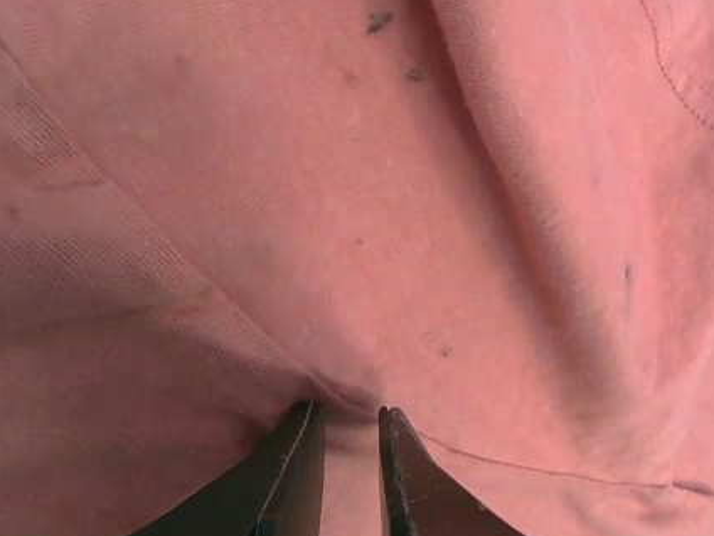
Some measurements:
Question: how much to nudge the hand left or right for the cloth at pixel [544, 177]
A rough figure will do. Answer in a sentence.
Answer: The horizontal offset in the image from the tool tip to the cloth at pixel [544, 177] is 5 cm right.

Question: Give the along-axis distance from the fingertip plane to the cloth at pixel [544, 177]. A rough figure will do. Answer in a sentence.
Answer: For the fingertips to be even with the cloth at pixel [544, 177], the arm must advance 4 cm.

